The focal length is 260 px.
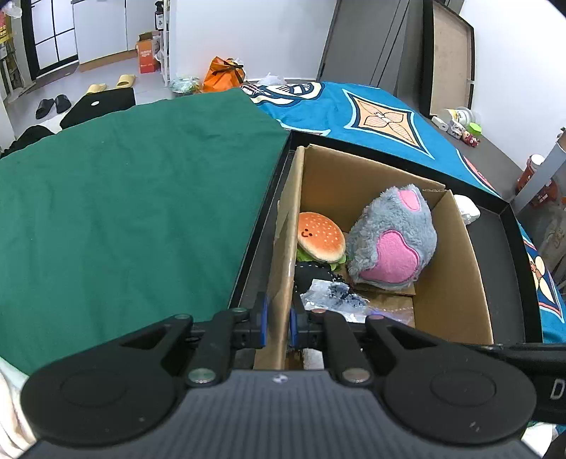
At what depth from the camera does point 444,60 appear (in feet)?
1.90

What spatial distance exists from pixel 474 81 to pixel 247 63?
114.1 centimetres

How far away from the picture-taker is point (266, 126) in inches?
15.44

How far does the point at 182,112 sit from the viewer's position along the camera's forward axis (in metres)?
0.39

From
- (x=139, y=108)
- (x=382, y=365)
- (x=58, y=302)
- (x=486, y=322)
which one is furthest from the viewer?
(x=139, y=108)

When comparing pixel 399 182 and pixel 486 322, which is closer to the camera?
pixel 486 322

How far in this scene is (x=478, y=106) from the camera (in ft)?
2.28

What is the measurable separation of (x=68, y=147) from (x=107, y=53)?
2.19 metres

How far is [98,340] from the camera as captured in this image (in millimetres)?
178

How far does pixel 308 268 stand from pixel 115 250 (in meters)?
0.19

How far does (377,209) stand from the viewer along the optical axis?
200 mm

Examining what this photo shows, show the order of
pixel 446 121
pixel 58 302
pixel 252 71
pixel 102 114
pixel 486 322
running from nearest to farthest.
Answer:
1. pixel 486 322
2. pixel 58 302
3. pixel 446 121
4. pixel 102 114
5. pixel 252 71

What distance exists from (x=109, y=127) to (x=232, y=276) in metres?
0.34

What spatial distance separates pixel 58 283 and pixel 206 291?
0.543 ft

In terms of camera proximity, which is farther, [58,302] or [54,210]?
[54,210]

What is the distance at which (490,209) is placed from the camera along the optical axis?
0.35m

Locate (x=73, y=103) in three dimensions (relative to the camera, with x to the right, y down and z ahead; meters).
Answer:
(-1.361, -0.878, 1.176)

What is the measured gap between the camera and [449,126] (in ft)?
1.96

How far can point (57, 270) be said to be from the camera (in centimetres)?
20.5

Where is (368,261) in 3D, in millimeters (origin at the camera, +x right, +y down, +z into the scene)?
(70, 20, 198)

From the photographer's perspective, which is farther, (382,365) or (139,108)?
(139,108)

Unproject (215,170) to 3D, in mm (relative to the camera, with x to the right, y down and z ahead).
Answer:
(-81, -84, 322)

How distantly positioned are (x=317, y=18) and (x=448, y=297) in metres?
1.61
